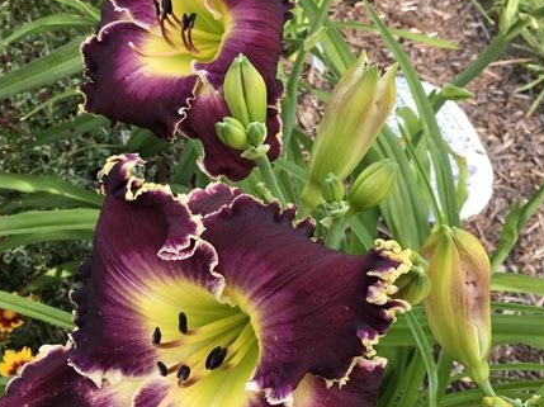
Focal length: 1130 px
- the elongated bud at (459,297) observed depth (centimetres): 37
- required jaw opening for the purple petal with white edge at (137,275) (centimetres): 5
- the elongated bud at (459,297) grip opening (centimetres): 2
- the daylily bloom at (206,364) depth (from camera) (centimetres): 37
- depth at the purple petal with white edge at (137,275) (centimetres): 38
